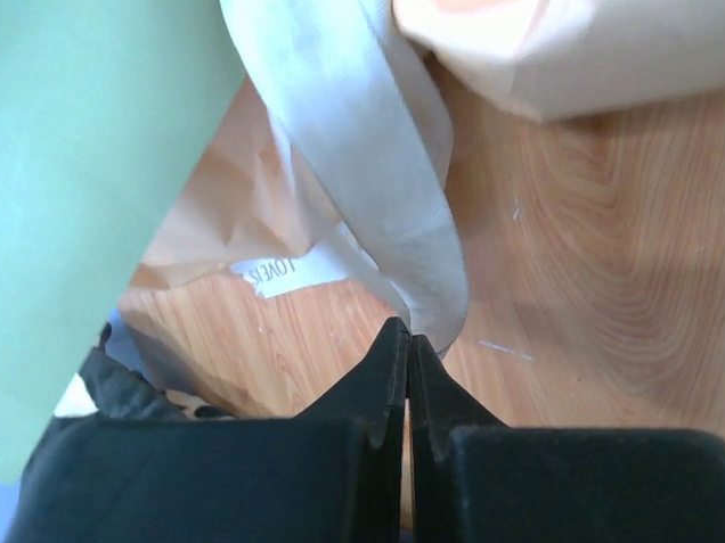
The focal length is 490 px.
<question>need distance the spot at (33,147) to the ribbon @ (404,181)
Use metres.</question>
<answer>They're about 0.077 metres apart.</answer>
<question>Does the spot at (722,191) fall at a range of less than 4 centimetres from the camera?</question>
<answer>nope</answer>
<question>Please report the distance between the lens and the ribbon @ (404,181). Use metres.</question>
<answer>Around 0.122 metres.</answer>
